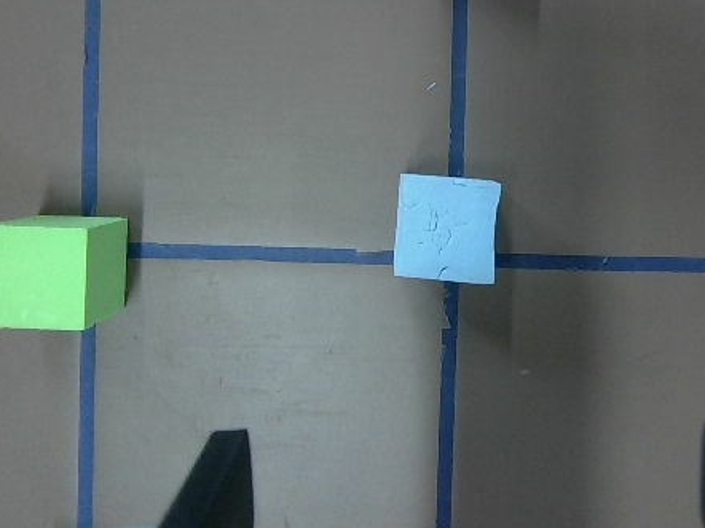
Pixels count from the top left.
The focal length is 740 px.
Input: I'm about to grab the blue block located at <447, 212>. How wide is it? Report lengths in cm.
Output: Best guess: 5.5 cm.
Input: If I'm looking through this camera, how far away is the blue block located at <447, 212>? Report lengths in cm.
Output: Estimated at 42.8 cm.
